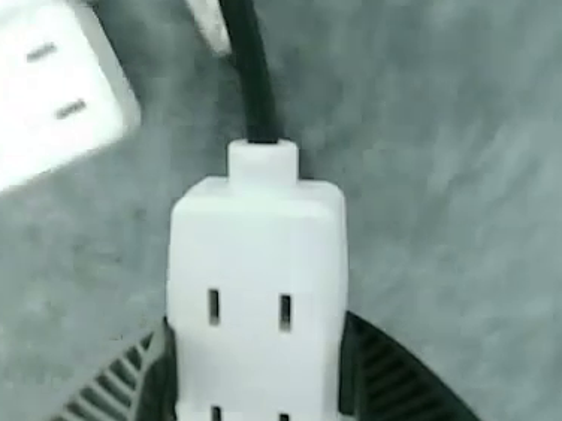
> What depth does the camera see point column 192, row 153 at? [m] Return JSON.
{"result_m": 0.144}
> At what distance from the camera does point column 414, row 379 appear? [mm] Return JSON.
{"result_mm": 103}
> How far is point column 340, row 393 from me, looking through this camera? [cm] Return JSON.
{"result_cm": 11.8}
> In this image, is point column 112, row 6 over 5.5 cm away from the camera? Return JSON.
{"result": true}
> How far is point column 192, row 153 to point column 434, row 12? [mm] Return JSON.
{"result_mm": 56}
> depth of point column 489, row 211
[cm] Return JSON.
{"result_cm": 14.8}
